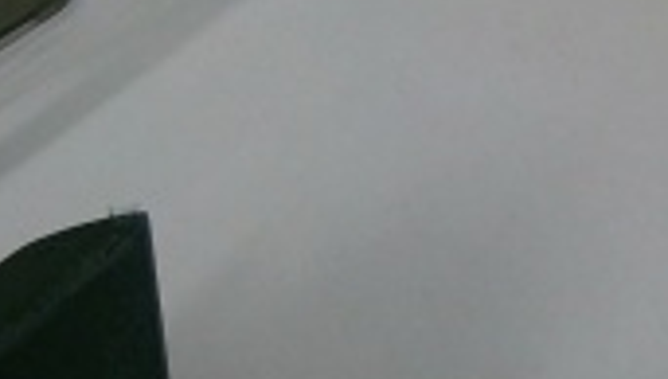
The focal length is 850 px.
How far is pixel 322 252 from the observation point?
0.537 ft

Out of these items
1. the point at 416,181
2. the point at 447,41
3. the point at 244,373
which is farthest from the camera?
the point at 447,41

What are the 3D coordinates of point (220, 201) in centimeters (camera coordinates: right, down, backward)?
(-2.1, 0.2, -17.4)

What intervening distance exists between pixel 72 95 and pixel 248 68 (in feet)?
0.121

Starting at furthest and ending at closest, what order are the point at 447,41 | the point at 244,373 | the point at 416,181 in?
the point at 447,41 → the point at 416,181 → the point at 244,373

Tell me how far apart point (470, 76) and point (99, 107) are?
7.9cm

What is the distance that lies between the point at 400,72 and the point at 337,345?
6.8 centimetres

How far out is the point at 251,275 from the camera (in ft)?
0.532

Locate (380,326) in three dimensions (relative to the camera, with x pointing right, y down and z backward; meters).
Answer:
(0.009, 0.024, -0.153)

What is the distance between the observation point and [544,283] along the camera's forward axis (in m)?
0.154

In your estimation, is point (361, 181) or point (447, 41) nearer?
point (361, 181)

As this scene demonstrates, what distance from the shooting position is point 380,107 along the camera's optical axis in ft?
0.607

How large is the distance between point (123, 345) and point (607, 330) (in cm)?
9.4

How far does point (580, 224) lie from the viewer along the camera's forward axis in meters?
0.161

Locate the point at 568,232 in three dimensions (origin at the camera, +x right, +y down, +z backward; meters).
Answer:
(0.046, 0.008, -0.160)

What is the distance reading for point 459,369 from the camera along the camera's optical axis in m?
0.146

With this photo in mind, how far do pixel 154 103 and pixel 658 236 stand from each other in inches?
4.30

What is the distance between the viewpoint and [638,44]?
7.48 inches

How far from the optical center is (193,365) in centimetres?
15.2

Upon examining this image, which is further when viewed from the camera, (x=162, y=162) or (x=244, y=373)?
(x=162, y=162)

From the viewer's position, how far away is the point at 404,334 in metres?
0.151
